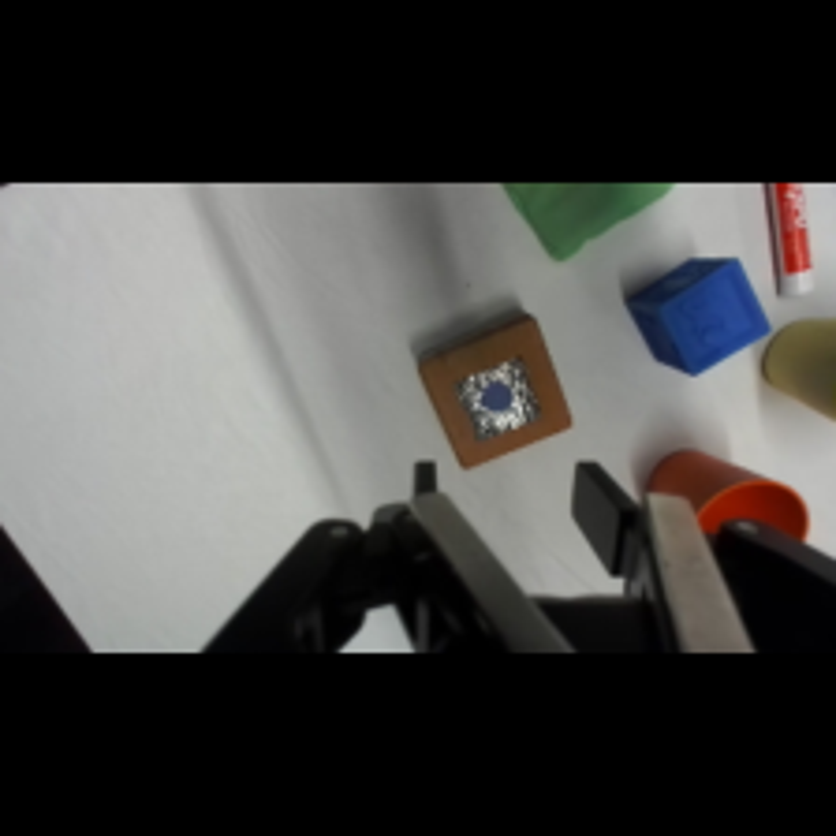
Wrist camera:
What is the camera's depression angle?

Roughly 74°

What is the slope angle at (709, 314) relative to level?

Roughly 2°

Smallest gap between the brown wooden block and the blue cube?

Roughly 70 millimetres

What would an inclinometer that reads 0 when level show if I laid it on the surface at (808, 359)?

Roughly 83°

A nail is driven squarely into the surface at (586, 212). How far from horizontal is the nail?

Roughly 88°

